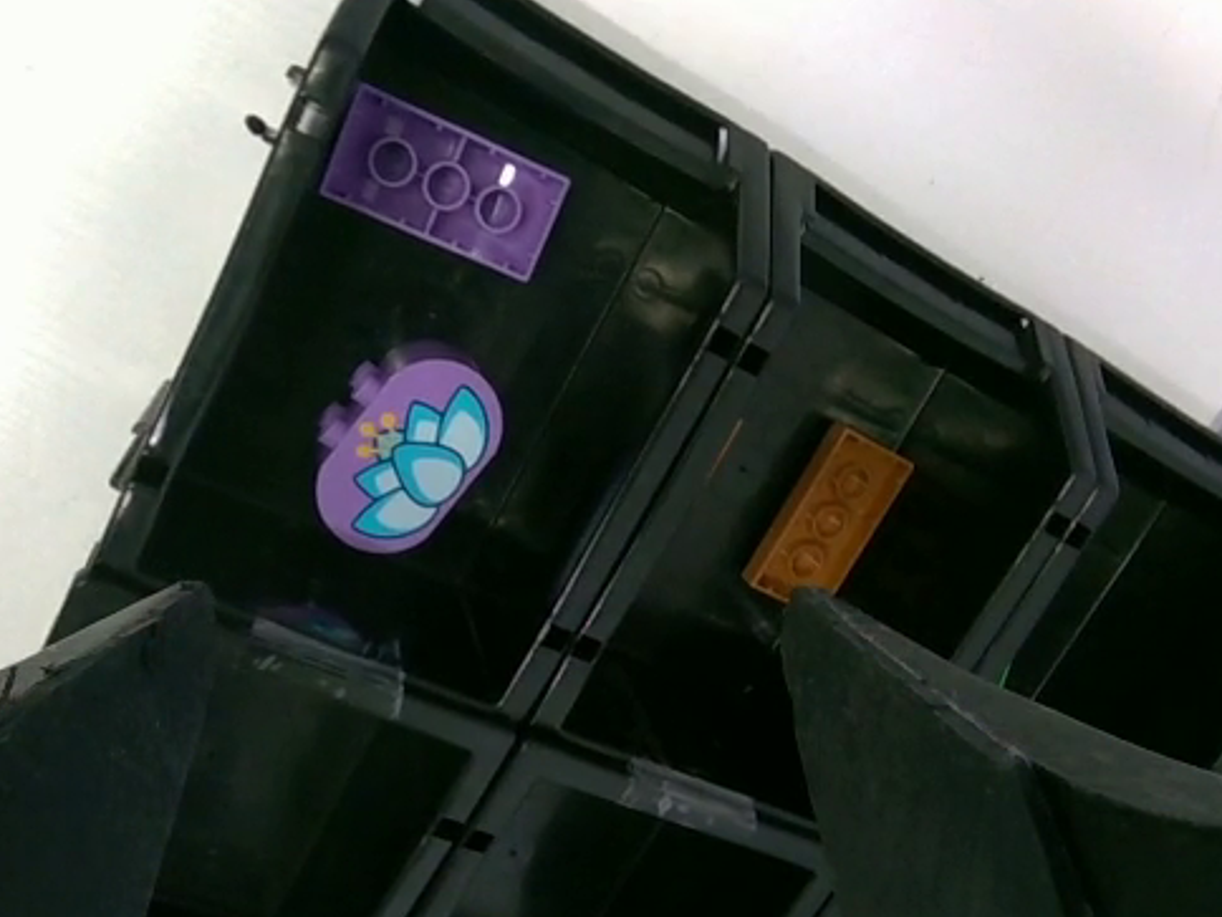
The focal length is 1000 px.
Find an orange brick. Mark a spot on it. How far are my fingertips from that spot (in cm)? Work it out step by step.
Where the fingertips would meet: pixel (494, 605), depth ~ 14.9 cm
Orange brick: pixel (829, 514), depth ~ 34.9 cm
Forward = object depth - fingertip depth = 34.9 - 14.9 = 20.0 cm
Right of the fingertips ~ 11.1 cm
Down from the fingertips ~ -0.7 cm
Distance = sqrt(forward**2 + right**2 + down**2) = sqrt(20.0**2 + 11.1**2 + (-0.7)**2) = 22.9 cm
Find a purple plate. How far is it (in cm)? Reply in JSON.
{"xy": [448, 183], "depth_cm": 27.8}
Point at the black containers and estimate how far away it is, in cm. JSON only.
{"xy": [751, 185], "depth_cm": 26.8}
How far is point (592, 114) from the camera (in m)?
0.259
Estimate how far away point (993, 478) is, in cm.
31.9
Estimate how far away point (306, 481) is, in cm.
31.6
